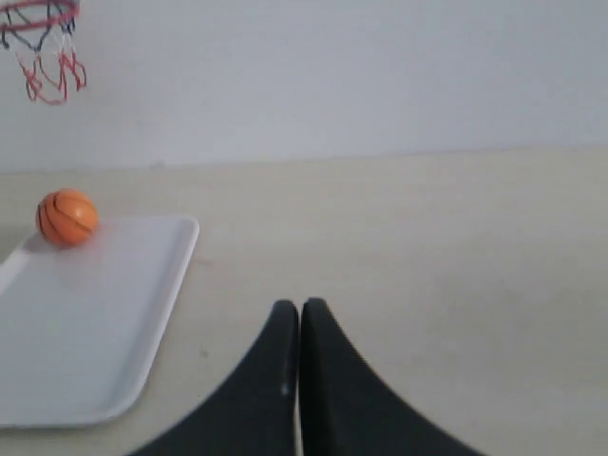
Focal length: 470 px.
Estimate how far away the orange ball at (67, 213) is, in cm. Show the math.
Real span ~ 6.1 cm
Edges: (67, 189), (67, 246)
Span in pixels = 246 - 189 = 57 px
Depth = focal length * real span / span in pixels = 470 * 6.1 / 57 = 50.3 cm
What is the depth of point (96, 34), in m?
0.604
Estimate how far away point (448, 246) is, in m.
0.481
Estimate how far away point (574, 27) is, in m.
0.588
